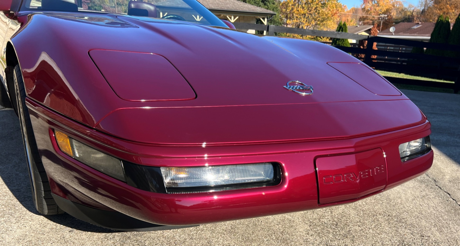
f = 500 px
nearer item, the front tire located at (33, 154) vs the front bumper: the front bumper
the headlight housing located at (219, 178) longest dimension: 0.38 metres
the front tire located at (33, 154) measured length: 0.60 metres
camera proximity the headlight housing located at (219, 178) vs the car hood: the headlight housing
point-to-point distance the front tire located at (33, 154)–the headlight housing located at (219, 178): 0.79 metres
